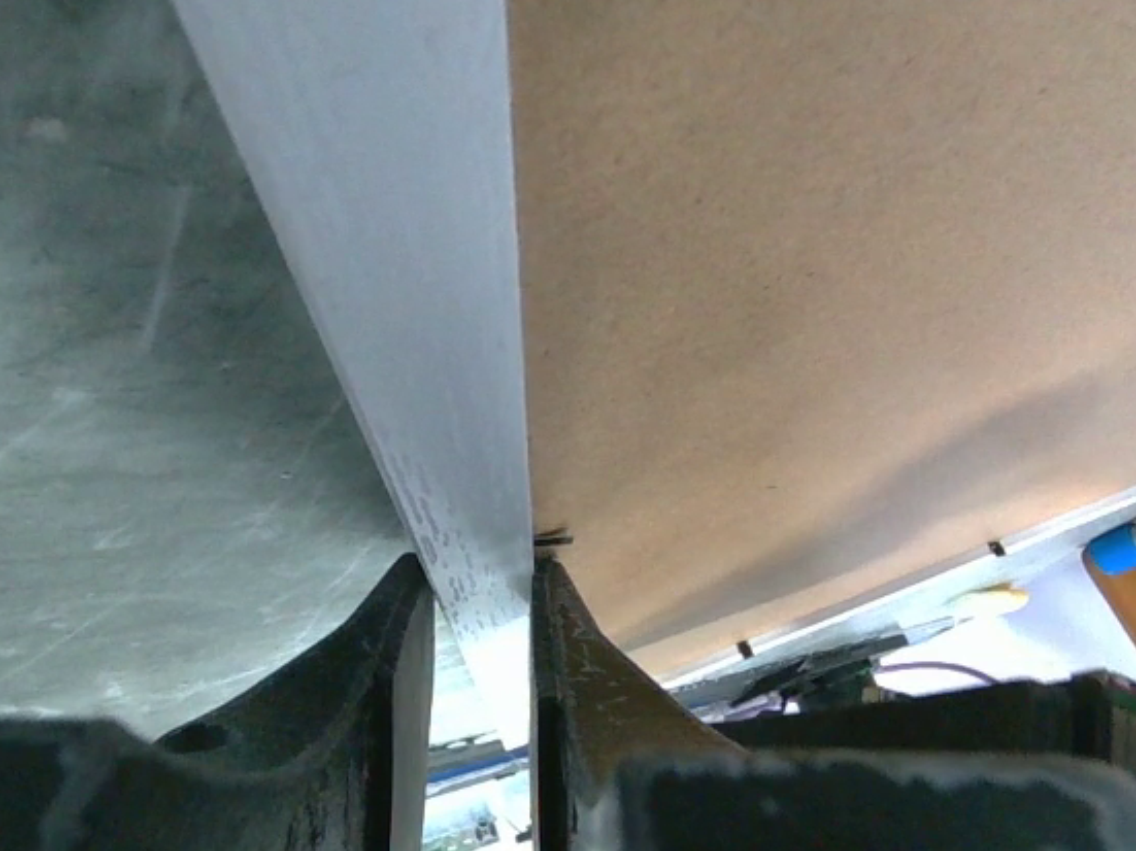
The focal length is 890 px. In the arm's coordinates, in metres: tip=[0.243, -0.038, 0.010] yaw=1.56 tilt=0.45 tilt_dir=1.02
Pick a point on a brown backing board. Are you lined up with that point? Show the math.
Brown backing board: at (930, 258)
Going straight down, the gripper lands at: (486, 573)
Gap right in the image ≈ 0.050 m
Gap up in the image ≈ 0.067 m
Image right, in the arm's axes = (cos(yaw), sin(yaw)) = (cos(1.56), sin(1.56)) = (0.011, 1.000)
Image up, in the arm's axes = (-sin(yaw), cos(yaw)) = (-1.000, 0.011)
Move = gap right × image right + gap up × image up = 0.050 × (0.011, 1.000) + 0.067 × (-1.000, 0.011) = (-0.066, 0.051) m
Goal = tip + move = (0.243, -0.038) + (-0.066, 0.051) = (0.177, 0.013) m
Distance to move = √((-0.066)² + 0.051²) = 0.083 m
Lined up (within 0.02 m)? 0.083 ≥ 0.02, so no
